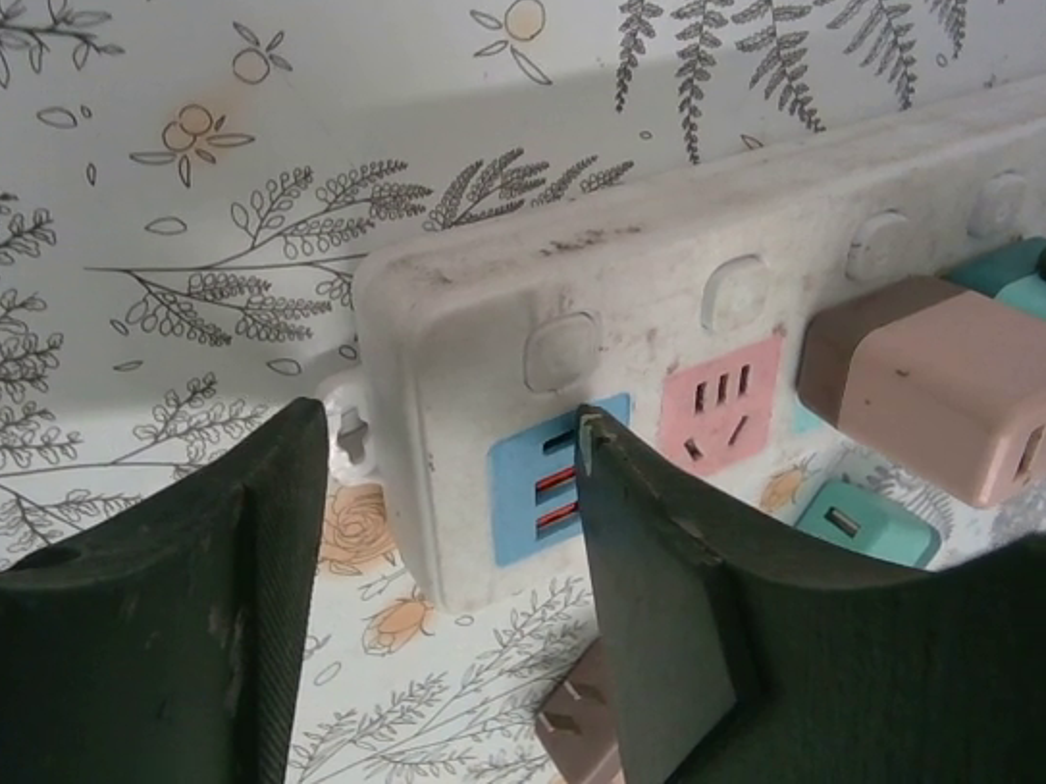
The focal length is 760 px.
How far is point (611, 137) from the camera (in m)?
0.16
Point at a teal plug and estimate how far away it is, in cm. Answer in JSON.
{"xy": [844, 515], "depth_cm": 25.7}
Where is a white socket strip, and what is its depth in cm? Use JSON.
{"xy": [815, 220], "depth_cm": 15.5}
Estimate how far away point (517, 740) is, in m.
0.25
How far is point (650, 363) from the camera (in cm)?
15.1
